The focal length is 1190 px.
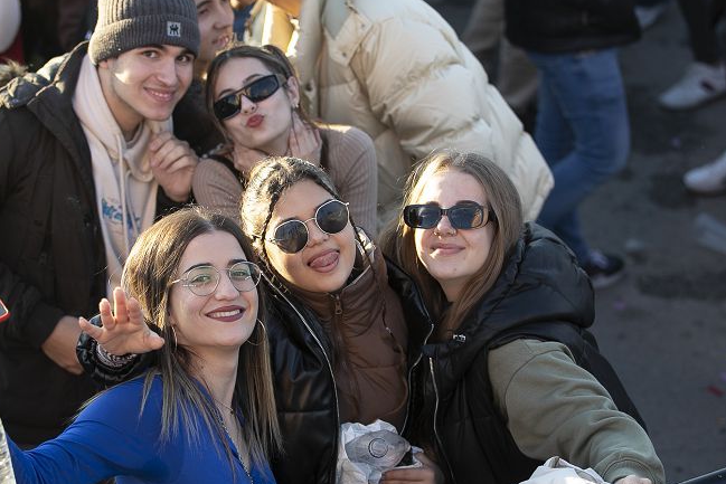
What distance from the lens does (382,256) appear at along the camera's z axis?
308cm

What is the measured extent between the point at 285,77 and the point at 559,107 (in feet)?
8.39

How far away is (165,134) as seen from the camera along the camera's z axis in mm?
3347

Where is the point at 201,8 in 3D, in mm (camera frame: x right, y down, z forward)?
(-505, -733, 3696)

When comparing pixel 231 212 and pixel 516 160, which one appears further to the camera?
pixel 516 160

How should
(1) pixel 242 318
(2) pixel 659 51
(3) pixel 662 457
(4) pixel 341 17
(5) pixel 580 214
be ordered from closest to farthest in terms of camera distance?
1. (1) pixel 242 318
2. (4) pixel 341 17
3. (3) pixel 662 457
4. (5) pixel 580 214
5. (2) pixel 659 51

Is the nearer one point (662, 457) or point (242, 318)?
point (242, 318)

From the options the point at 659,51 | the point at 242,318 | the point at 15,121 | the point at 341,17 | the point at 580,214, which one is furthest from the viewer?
the point at 659,51

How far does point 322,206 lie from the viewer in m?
2.87

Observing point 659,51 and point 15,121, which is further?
point 659,51

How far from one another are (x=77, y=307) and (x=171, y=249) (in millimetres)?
841

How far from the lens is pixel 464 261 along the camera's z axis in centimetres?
293

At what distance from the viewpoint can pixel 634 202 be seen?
21.5ft

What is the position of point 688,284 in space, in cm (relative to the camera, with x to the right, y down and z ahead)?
(158, 20, 592)

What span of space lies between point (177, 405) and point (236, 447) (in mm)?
184

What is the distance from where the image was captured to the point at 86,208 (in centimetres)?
324

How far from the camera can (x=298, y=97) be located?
341cm

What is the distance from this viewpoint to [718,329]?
5.58m

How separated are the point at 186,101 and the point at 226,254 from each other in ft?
3.67

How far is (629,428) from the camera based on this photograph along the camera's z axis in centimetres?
258

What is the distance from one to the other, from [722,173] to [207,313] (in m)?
4.57

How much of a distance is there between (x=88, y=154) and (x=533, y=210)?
1.60m

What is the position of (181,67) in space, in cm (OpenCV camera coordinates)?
(-50, -48, 327)
